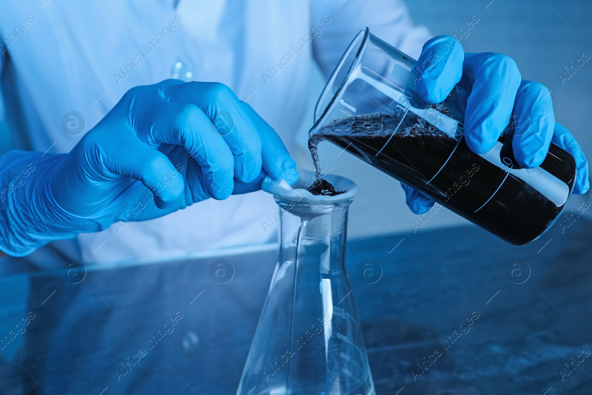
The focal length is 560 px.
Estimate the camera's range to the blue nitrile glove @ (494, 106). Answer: 23.9 cm.
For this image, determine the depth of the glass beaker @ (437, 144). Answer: 22.4 cm.
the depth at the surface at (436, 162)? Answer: 22.5 cm.
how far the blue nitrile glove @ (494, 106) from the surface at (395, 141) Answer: 5.1 cm.
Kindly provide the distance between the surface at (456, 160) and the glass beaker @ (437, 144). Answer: 1.0 cm.
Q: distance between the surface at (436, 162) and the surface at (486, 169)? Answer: 2.1 cm.
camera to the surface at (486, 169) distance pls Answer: 22.6 cm.
